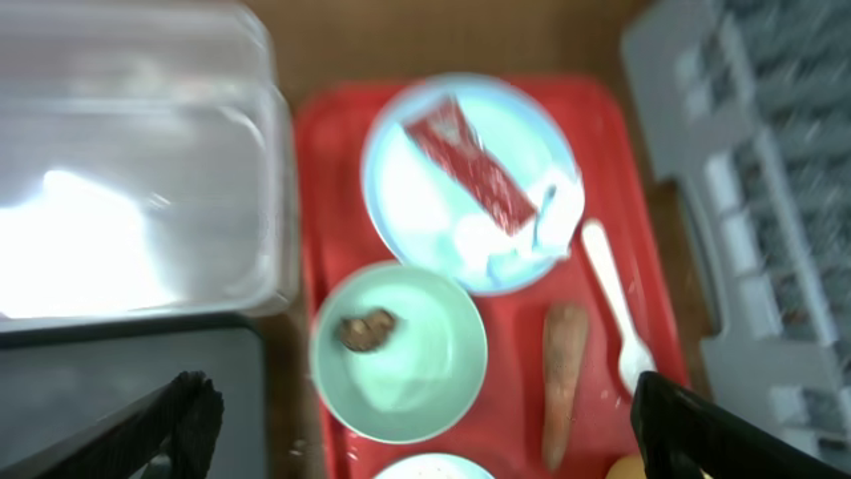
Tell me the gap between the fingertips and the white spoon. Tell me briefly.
Roughly 328 millimetres.
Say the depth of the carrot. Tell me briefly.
Maybe 334 millimetres.
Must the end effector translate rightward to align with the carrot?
yes
